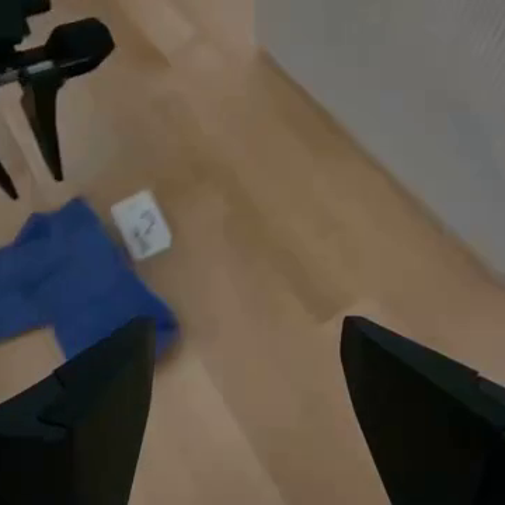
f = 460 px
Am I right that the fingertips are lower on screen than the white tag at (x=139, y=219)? Yes.
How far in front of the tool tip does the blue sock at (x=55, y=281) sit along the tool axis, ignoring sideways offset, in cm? Approx. 22.3 centimetres.
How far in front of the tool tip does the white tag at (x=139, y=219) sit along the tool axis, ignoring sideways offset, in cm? Approx. 27.9 centimetres.
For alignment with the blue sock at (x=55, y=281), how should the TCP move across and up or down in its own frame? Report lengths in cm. The alignment correction needed for the blue sock at (x=55, y=281) in the gripper frame is 12.3 centimetres left and 8.6 centimetres down.
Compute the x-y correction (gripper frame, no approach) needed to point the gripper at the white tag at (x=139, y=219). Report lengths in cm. It's 6.4 centimetres left and 5.3 centimetres down in the gripper's frame.
